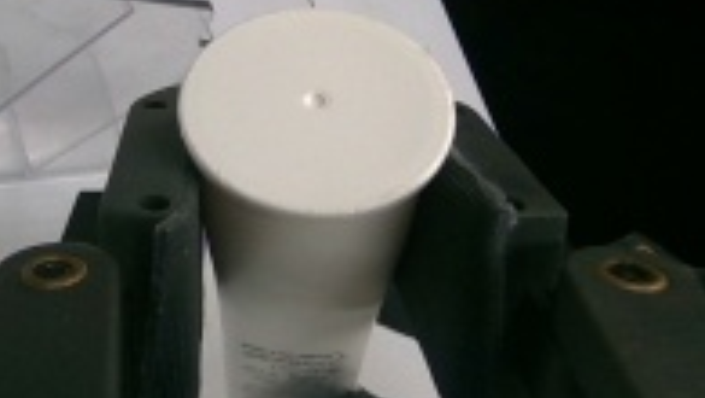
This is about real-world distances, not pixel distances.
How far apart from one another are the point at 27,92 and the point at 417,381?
24.2 centimetres

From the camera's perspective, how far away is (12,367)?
0.195ft

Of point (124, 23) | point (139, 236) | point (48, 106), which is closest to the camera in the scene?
point (139, 236)

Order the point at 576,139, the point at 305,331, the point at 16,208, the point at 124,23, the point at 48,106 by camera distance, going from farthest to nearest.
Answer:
the point at 576,139 > the point at 16,208 > the point at 48,106 > the point at 124,23 > the point at 305,331

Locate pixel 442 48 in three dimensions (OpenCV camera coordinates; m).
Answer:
(0.059, -0.101, 0.533)

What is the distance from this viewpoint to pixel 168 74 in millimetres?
176

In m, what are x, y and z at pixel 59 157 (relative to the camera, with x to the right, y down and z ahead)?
(-0.083, -0.012, 0.213)

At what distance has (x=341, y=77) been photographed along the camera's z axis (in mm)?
98

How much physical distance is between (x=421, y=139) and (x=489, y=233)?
1.5cm

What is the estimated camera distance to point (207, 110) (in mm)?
93

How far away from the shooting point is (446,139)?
93 mm

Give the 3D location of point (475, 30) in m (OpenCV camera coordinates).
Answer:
(0.156, -0.219, 1.035)

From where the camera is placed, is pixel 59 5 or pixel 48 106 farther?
pixel 48 106

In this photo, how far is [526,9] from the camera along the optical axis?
100.4 cm

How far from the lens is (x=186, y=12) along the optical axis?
0.144m

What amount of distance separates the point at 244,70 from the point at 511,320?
0.043 m

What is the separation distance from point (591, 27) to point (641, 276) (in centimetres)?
94.8

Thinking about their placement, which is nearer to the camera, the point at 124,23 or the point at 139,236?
the point at 139,236

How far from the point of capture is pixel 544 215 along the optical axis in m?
0.083

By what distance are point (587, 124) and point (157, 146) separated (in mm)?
930

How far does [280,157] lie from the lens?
0.089m

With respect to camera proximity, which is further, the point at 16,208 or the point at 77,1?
the point at 16,208

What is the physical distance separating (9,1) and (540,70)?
3.069 feet
